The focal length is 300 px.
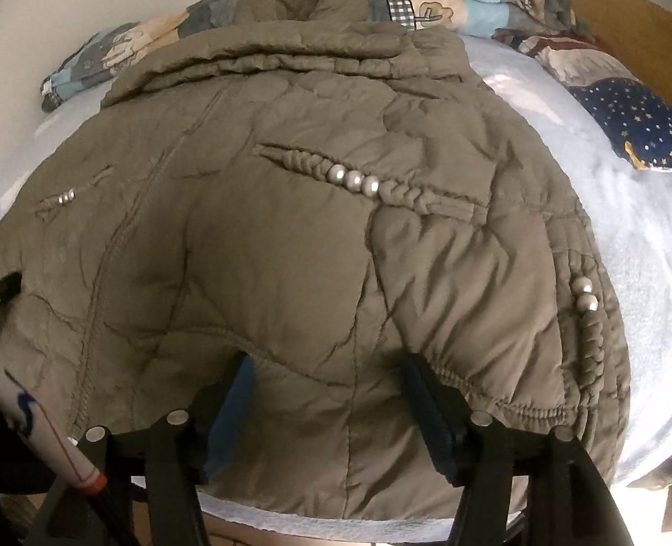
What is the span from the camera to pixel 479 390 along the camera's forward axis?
4.03 inches

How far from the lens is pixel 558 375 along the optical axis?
0.10 metres

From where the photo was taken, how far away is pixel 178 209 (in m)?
0.15

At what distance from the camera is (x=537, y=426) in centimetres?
9.2

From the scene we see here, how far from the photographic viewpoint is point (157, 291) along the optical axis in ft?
0.43

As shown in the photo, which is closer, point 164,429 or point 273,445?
point 164,429

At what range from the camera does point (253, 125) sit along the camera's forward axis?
7.49 inches

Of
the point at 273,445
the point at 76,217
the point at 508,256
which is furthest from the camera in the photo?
the point at 76,217

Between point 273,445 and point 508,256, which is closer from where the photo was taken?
point 273,445

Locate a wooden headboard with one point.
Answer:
[627, 11]

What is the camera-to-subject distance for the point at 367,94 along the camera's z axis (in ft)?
0.70

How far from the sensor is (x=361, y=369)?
11.4cm

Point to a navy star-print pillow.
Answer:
(641,128)

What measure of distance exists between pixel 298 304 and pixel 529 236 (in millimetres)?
117

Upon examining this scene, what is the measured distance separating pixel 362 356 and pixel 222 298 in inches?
2.58

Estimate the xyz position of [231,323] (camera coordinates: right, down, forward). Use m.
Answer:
(-0.045, 0.022, 0.122)

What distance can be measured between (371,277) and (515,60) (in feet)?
2.31

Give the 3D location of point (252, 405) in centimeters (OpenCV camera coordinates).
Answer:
(-3.3, 5.2, 10.8)

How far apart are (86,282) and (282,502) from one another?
6.21 inches
